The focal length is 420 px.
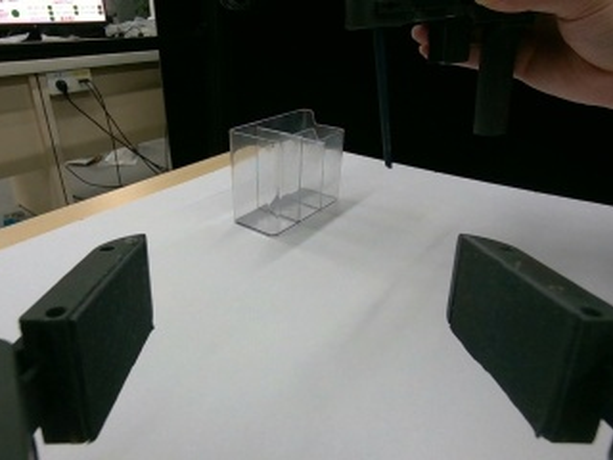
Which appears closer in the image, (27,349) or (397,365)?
(27,349)

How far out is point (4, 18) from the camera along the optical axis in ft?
4.770

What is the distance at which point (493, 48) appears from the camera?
1.017 ft

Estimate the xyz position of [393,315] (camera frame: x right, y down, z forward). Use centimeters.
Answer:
(6.5, 6.5, 32.4)

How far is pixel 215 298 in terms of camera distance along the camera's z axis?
0.330 m

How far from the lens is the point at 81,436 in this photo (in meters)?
0.069

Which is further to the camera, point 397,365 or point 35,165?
point 35,165

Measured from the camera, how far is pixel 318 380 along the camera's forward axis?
26.2 cm

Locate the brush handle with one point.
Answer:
(382,94)

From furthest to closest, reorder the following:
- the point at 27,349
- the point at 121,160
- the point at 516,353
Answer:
the point at 121,160
the point at 516,353
the point at 27,349

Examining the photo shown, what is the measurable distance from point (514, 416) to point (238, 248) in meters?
0.256

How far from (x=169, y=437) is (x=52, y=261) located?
0.231m

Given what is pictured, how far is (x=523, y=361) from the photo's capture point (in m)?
0.083

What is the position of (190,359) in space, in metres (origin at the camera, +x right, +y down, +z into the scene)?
(-0.077, 0.086, 0.270)

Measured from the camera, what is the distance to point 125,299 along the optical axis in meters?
0.083

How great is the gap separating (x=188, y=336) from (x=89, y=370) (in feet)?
0.758

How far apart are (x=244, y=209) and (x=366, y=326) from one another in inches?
7.35

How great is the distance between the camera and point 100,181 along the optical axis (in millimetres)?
2036

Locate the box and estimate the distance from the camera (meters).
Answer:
[288,171], 0.404 meters
